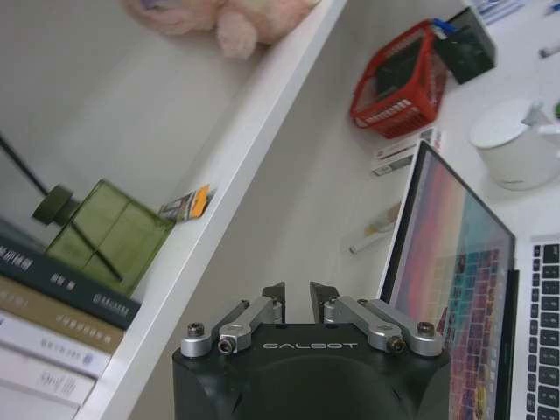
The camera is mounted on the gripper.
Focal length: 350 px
Which is further into the scene, the spot at (37, 199) or the spot at (171, 326)?

The spot at (37, 199).

What's the z-distance of the spot at (164, 367) from the camera in inches?

About 18.7 inches.

Camera distance of the spot at (212, 93) in inches?

About 23.4 inches.

Give me the direct distance from the spot at (212, 93) to the spot at (297, 200). I need it in inches.

About 9.8 inches.

Find the distance between the spot at (213, 52) and the camera. I need it in inches.

About 24.0 inches.

How far away from the viewer does the spot at (337, 13) sit in inches?

About 17.9 inches.

Determine whether the spot at (297, 200) is positioned at a distance of less than 20 inches from the camera. Return a boolean.

False

